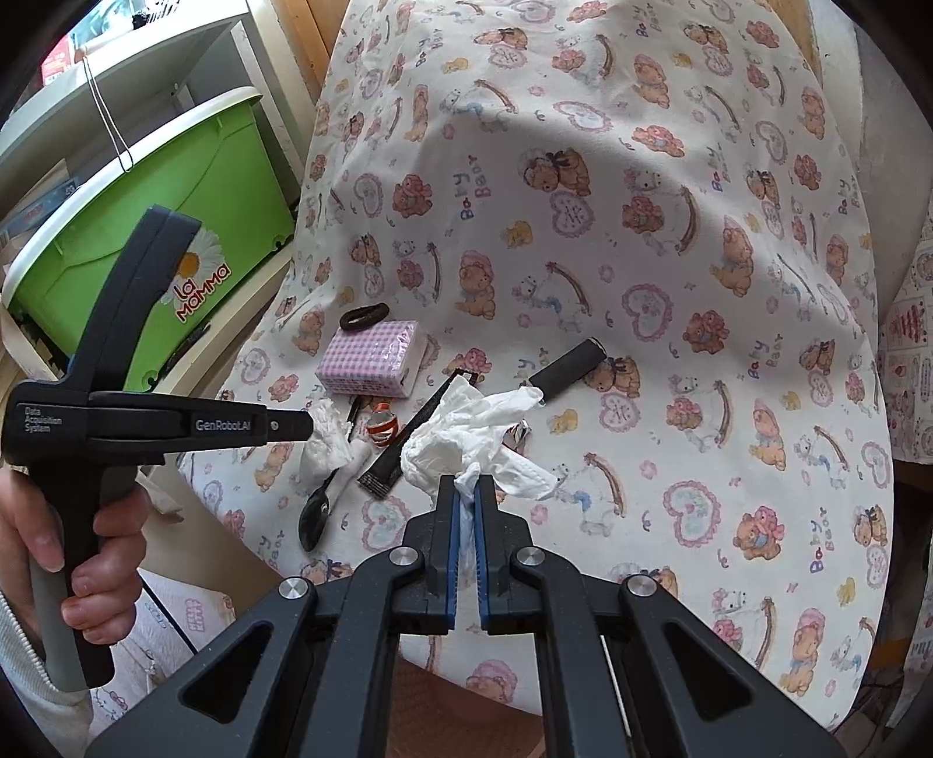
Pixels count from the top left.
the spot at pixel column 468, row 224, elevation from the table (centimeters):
9
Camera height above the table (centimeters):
18
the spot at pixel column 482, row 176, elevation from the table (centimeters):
12
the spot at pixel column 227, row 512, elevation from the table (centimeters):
0
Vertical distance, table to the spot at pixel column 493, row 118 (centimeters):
15
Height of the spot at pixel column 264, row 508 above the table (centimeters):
0
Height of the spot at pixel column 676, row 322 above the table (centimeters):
3
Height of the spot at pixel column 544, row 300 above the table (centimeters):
4
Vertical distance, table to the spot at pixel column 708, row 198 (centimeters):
10
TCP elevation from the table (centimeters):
6
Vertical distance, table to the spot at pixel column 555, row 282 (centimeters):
5
